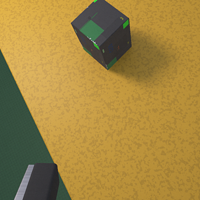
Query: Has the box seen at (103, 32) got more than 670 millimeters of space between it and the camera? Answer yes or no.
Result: no
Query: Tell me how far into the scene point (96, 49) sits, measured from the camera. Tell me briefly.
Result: Estimated at 354 millimeters.
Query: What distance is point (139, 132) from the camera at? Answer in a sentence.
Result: I'd estimate 372 millimeters.
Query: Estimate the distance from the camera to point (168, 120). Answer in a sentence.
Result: I'd say 369 millimeters.
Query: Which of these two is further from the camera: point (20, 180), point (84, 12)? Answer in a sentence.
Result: Point (20, 180) lies farther out.
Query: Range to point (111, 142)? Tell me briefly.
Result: Roughly 375 millimeters from the viewpoint.
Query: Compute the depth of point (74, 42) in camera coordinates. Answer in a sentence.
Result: It's 439 millimeters away.
